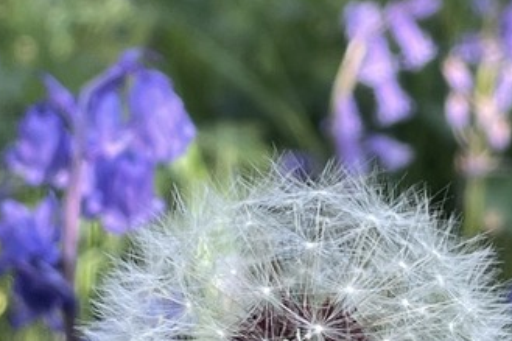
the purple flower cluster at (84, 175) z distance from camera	27 centimeters.
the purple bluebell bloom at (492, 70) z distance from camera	48 centimeters.
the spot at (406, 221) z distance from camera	23 centimeters.
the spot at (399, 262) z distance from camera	23 centimeters.
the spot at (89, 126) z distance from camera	27 centimeters.
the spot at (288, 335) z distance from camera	21 centimeters.
